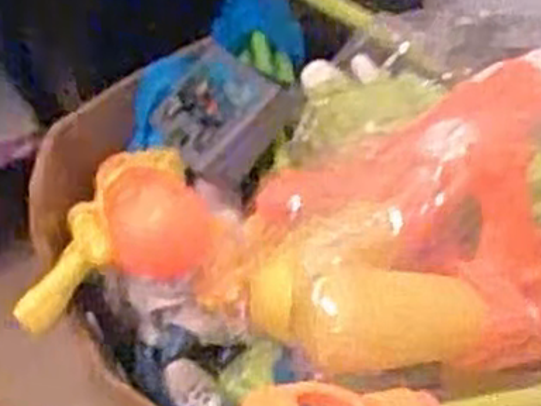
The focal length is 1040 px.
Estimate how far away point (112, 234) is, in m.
0.868
